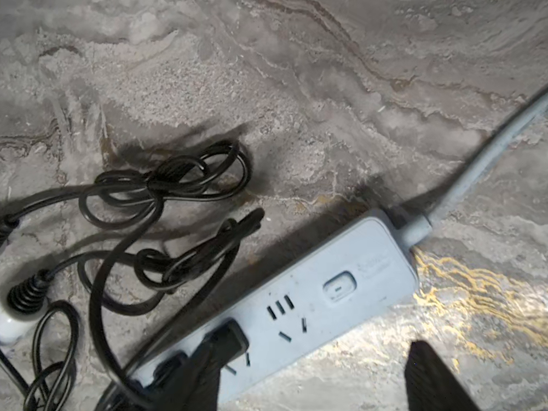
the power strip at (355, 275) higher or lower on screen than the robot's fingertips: Higher.
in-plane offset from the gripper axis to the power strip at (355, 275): 1 in right; 2 in down.
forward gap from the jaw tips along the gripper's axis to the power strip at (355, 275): 3 in.
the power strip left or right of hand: Right.
